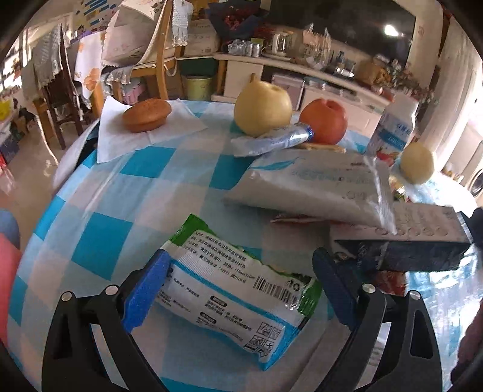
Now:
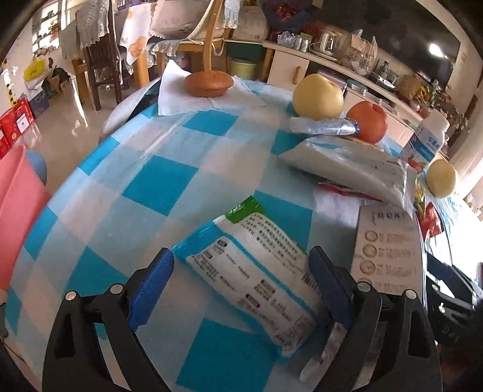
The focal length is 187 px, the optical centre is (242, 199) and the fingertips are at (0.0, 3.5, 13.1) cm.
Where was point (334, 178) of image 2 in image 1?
[290, 209]
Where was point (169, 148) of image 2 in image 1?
[107, 202]
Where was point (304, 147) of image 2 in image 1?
[248, 179]
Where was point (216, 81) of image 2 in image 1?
[151, 112]
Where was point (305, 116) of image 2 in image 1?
[246, 135]
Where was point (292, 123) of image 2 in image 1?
[233, 146]
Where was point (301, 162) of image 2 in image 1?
[246, 199]
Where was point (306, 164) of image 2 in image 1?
[253, 200]
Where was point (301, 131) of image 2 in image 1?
[243, 155]
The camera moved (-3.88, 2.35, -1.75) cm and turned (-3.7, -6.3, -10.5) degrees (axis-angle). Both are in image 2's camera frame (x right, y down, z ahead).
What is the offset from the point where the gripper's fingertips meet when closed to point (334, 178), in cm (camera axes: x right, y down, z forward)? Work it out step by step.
Same point in image 1: (290, 209)
Lens distortion: too large to triangulate
Depth by eye ≈ 14.8 cm
Right of the camera ≈ 8.0 cm
Down from the camera ≈ -1.8 cm
Offset = (right, down, depth) - fingertips = (8.0, -1.8, 14.8) - (0.0, 3.5, 13.1) = (8.0, -5.3, 1.7) cm
Between the fingers? no
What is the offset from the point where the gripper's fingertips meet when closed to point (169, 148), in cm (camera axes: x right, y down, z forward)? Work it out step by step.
Same point in image 1: (107, 202)
Lens distortion: too large to triangulate
Depth by eye ≈ 18.1 cm
Right of the camera ≈ -7.7 cm
Down from the camera ≈ -5.4 cm
Offset = (right, down, depth) - fingertips = (-7.7, -5.4, 18.1) - (0.0, 3.5, 13.1) = (-7.7, -8.9, 5.0) cm
Between the fingers? no
